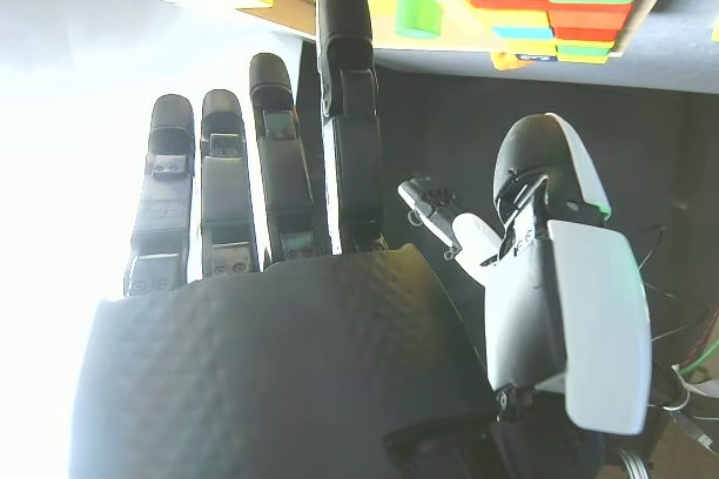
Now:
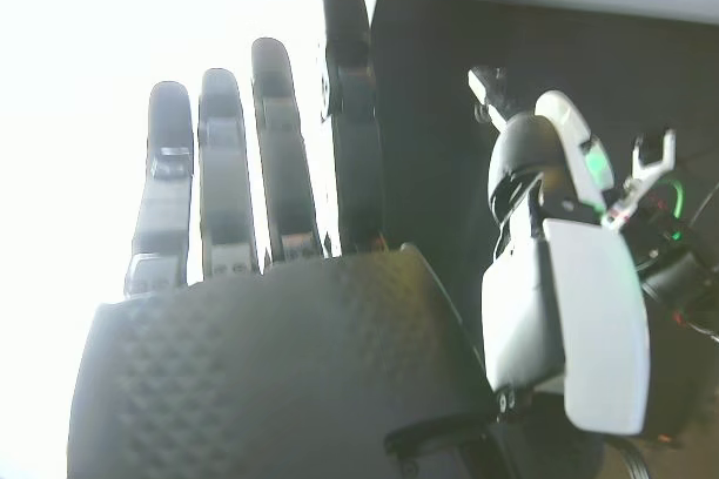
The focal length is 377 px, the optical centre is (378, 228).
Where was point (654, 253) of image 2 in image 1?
hidden
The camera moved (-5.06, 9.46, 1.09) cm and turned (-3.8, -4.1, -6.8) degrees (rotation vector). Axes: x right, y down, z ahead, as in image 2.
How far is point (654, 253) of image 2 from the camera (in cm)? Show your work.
Match in image 1: hidden, so can't triangulate
Depth ≈ 37.7 cm
